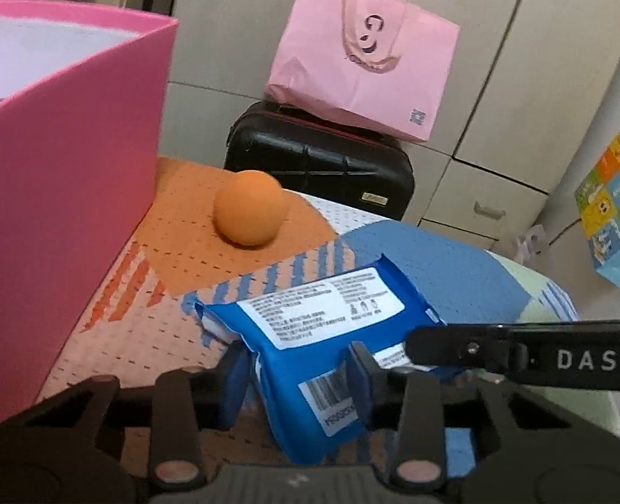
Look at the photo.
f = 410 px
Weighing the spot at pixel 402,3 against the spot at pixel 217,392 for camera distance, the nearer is the spot at pixel 217,392.
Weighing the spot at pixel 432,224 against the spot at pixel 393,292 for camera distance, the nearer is the spot at pixel 393,292.
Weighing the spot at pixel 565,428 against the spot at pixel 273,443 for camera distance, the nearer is the spot at pixel 565,428.
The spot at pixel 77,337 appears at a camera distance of 6 in.
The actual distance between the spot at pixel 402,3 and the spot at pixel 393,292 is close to 28 in.
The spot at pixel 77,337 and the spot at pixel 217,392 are 4 in apart.
